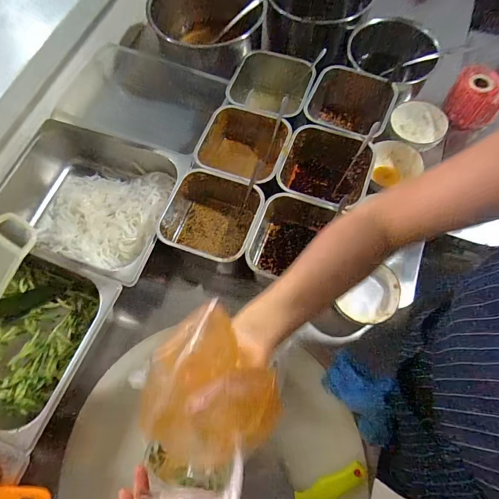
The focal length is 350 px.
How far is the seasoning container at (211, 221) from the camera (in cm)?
63.6
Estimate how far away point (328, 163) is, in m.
0.62
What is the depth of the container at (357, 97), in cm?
75.1
